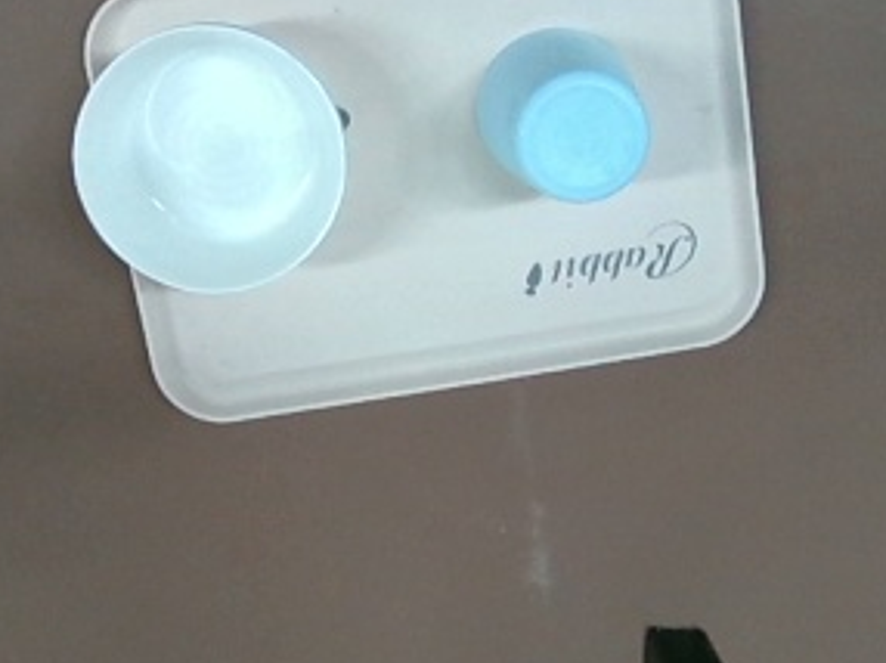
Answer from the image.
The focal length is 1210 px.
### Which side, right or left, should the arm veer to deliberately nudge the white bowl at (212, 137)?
Left.

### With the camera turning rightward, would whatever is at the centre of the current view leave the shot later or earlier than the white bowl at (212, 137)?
Later.

